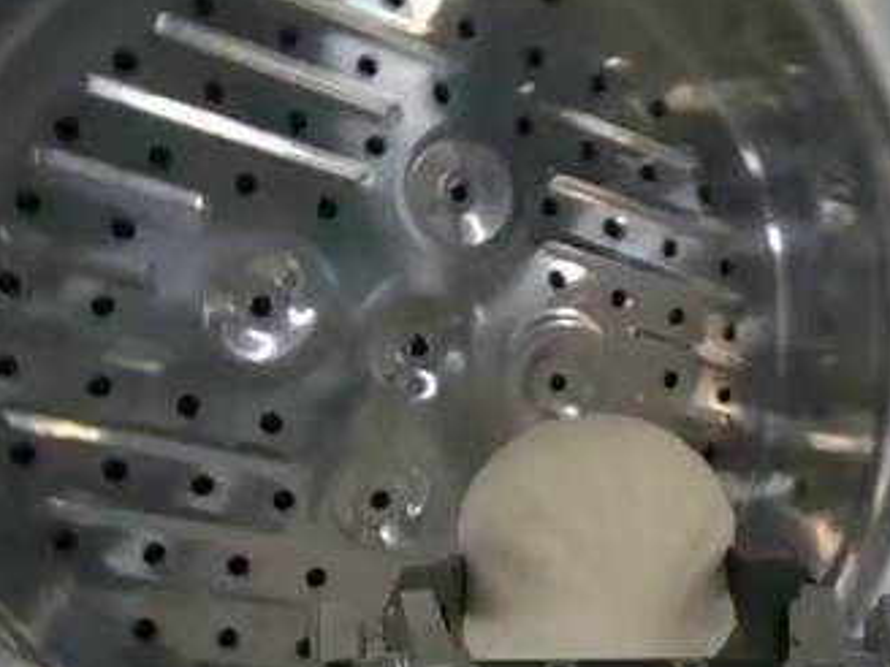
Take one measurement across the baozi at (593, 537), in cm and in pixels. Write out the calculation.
True size ~ 7.0 cm
Endpoints: (459, 540), (733, 535)
Apparent size = sqrt((733 - 459)**2 + (540 - 535)**2) = 274 px
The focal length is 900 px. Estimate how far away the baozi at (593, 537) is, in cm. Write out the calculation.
Depth = focal length * true size / apparent size = 900 * 7.0 / 274 = 23.0 cm
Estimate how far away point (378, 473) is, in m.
0.291
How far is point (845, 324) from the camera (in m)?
0.308
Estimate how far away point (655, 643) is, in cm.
21.5
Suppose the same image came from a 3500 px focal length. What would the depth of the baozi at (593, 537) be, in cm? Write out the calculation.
Depth = focal length * true size / apparent size = 3500 * 7.0 / 274 = 89.4 cm
